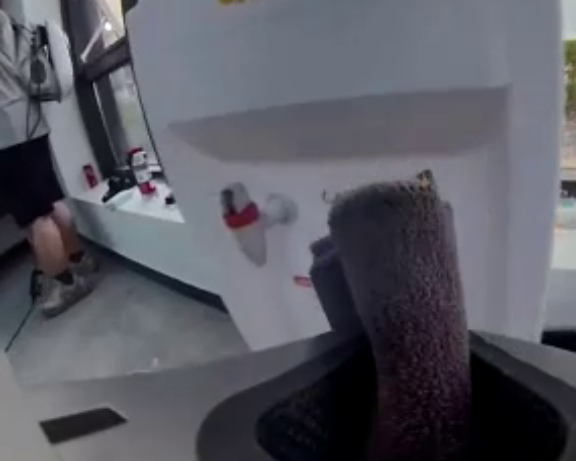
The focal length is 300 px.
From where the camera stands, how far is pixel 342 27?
0.437 feet

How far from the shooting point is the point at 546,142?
0.346 feet

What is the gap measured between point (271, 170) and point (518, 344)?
20.6 cm

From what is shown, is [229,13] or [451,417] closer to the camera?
[451,417]

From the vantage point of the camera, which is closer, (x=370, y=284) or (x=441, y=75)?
(x=370, y=284)

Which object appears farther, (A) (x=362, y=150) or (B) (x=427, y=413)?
(A) (x=362, y=150)

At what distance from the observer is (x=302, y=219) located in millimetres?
260

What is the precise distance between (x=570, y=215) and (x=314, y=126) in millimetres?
660

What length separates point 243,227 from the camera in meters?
0.225

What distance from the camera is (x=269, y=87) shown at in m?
0.176

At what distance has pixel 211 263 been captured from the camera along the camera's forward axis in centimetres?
32.4

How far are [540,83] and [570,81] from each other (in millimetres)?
703

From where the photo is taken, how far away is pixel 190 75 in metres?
0.208

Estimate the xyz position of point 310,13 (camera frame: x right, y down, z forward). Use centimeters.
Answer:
(0.4, -11.0, 13.9)

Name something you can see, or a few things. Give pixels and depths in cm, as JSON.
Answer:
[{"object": "red tap", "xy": [241, 215], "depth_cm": 22.2}, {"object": "dark grey cloth", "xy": [401, 362], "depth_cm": 7.9}]

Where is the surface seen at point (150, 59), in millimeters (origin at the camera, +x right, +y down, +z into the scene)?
(-114, -124, 227)

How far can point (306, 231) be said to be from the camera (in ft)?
0.870

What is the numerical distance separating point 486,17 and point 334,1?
0.248 feet
